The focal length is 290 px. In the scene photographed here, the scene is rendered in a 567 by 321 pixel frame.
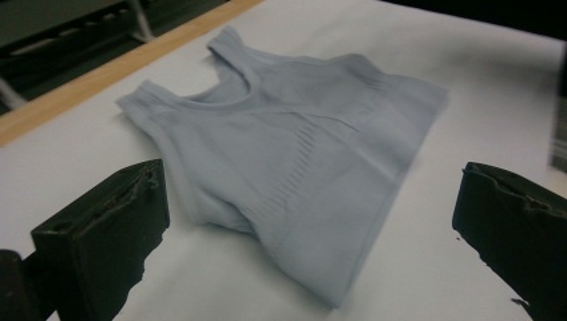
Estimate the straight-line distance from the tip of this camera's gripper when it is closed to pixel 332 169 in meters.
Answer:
0.154

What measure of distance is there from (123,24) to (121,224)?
2368mm

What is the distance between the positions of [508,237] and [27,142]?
1.430 ft

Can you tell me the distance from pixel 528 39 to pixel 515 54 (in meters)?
0.064

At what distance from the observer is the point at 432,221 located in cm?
25.4

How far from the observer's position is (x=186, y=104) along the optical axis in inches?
12.27

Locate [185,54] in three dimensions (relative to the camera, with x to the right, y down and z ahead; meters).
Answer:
(-0.154, -0.167, 0.453)

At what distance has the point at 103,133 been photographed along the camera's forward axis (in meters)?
0.337

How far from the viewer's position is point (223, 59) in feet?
1.343

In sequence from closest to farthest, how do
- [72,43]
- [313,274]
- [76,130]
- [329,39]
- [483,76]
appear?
[313,274] < [76,130] < [483,76] < [329,39] < [72,43]

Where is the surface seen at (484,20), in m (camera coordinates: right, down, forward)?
(0.372, -0.259, 0.532)

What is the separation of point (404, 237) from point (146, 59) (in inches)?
18.64

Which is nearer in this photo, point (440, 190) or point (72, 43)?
point (440, 190)

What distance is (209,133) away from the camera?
0.273 m

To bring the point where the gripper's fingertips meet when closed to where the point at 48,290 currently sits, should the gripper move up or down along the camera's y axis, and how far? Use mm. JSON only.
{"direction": "down", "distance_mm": 17}

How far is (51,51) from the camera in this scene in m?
1.743

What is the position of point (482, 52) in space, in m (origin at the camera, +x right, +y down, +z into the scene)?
(0.302, -0.165, 0.438)

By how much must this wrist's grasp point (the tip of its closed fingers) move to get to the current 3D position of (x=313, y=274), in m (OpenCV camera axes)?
(0.012, 0.076, 0.098)

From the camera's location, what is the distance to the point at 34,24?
1.488m

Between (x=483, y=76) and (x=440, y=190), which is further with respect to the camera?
(x=483, y=76)

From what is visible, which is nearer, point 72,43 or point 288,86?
point 288,86

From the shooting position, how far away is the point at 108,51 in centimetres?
175.0

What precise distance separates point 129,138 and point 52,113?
16.0 centimetres

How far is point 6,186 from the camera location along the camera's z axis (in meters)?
0.288

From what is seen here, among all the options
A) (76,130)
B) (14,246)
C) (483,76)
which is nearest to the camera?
(14,246)

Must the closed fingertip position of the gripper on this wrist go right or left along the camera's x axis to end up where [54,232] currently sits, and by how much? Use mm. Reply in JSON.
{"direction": "left", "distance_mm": 51}

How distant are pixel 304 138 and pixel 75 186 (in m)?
0.232
